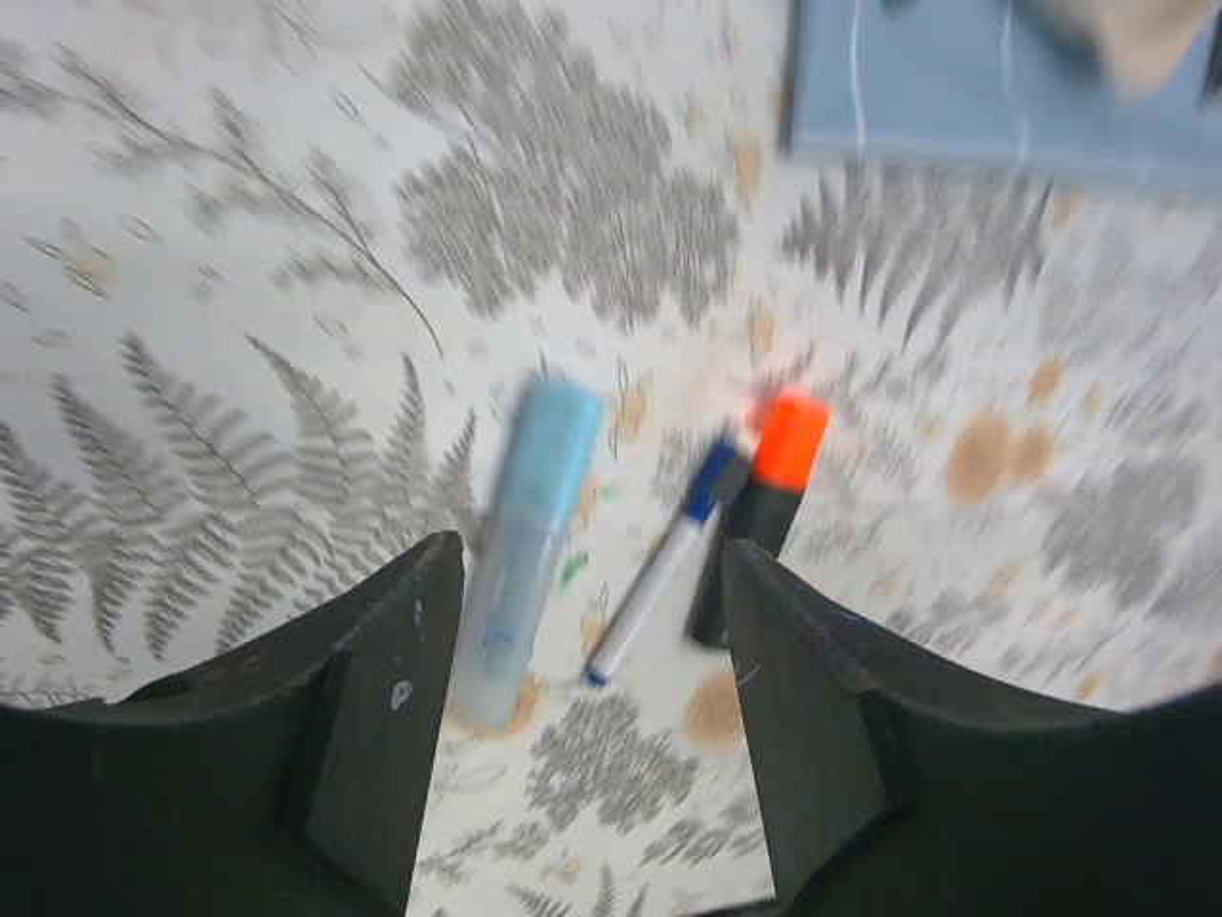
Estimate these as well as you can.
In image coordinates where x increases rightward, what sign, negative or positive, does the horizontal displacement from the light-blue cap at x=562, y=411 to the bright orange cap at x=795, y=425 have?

Positive

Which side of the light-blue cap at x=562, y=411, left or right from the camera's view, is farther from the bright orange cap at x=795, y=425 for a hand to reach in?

Left

